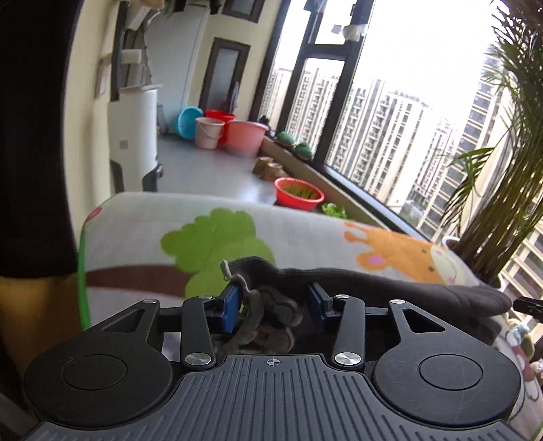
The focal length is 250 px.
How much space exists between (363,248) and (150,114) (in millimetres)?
582

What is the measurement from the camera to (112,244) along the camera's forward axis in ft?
0.887

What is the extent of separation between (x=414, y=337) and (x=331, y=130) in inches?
72.87

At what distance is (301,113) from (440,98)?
125.9 centimetres

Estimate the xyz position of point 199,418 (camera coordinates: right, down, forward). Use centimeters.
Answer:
(-1.5, 4.0, 3.9)

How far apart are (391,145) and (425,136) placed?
240 millimetres

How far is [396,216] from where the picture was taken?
1.365 meters

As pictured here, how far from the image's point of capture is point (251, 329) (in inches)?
4.99

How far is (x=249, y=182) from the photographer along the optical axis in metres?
1.810

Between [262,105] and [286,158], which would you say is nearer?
[286,158]

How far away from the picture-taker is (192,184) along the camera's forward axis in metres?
1.598

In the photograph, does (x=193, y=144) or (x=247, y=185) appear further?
(x=193, y=144)

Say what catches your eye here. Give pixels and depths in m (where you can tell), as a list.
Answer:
- cartoon-print mat (143, 230): 0.297 m
- dark grey knit garment (390, 288)
- loose strap (284, 310): 0.136 m
- white appliance (134, 135): 0.546 m

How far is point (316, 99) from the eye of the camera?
1899 millimetres

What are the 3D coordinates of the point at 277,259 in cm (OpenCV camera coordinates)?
(0.7, 4.5, 32.1)

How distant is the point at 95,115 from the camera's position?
0.520 meters

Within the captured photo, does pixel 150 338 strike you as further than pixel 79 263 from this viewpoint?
No

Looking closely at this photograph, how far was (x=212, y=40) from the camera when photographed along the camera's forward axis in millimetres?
2042
